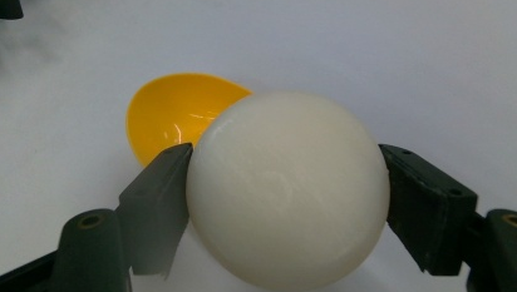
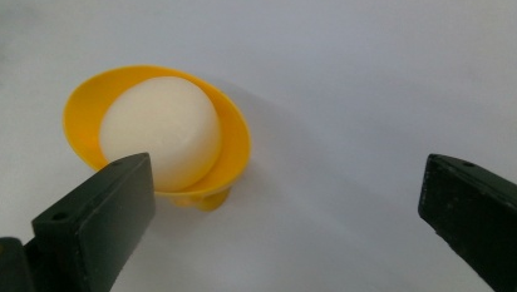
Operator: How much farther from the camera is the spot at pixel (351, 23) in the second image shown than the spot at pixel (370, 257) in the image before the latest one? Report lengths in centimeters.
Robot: 7.5
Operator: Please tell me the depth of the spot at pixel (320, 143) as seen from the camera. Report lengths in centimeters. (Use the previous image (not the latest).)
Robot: 7.7
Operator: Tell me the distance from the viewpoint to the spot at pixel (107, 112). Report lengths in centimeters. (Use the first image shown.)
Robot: 24.5
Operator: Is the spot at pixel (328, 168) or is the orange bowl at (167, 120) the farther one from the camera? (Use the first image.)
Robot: orange bowl at (167, 120)
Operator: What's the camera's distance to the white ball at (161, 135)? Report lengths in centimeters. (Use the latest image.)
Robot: 13.9
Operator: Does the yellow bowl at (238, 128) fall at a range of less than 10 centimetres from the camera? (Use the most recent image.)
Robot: No.
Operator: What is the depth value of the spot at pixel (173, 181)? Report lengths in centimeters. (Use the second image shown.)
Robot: 14.2
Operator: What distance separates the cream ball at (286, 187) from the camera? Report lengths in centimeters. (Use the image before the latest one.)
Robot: 7.4
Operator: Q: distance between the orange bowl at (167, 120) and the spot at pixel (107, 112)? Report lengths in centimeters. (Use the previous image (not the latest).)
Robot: 9.4
